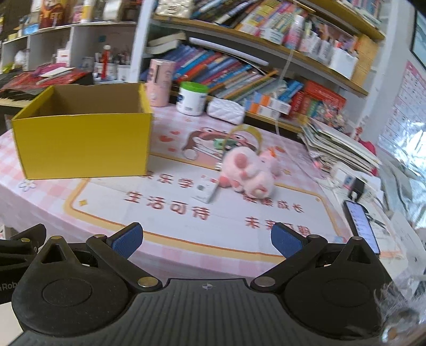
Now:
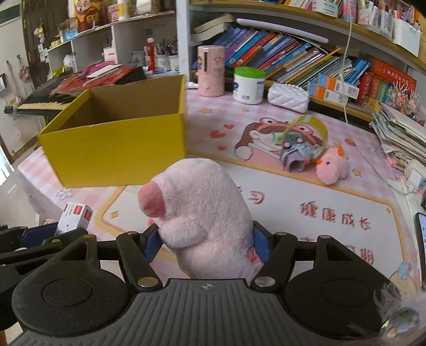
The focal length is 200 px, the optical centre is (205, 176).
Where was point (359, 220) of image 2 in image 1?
[292, 205]
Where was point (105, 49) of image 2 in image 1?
[59, 50]
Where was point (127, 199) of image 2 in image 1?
[94, 189]
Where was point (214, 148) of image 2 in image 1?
[166, 149]
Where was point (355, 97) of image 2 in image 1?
[286, 113]
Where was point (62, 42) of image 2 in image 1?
[20, 36]
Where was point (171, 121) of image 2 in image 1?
[140, 119]
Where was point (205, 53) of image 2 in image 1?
[158, 66]
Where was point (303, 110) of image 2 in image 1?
[238, 123]
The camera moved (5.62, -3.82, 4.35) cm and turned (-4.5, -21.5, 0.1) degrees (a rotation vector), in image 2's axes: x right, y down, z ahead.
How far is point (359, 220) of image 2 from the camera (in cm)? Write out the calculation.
In image 1: (292, 205)
Lens distortion: too large to triangulate
Depth by eye ≈ 24.8 cm
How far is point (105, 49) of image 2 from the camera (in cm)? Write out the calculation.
In image 1: (59, 50)
Lens distortion: too large to triangulate
Depth by eye ≈ 78.4 cm
